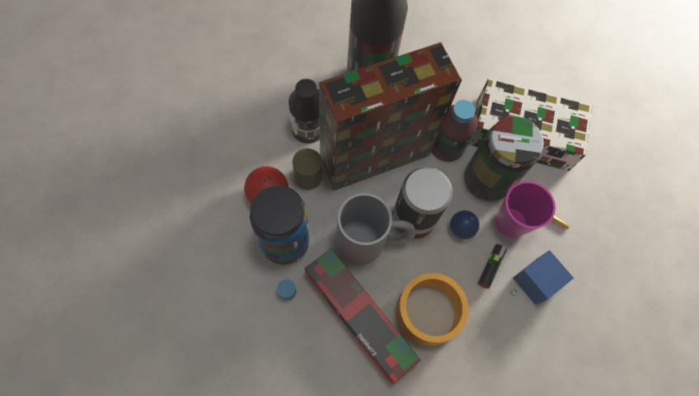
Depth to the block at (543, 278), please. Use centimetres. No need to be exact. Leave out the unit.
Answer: 74
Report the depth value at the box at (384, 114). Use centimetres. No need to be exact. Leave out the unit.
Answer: 65
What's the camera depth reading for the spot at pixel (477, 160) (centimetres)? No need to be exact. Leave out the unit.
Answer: 76
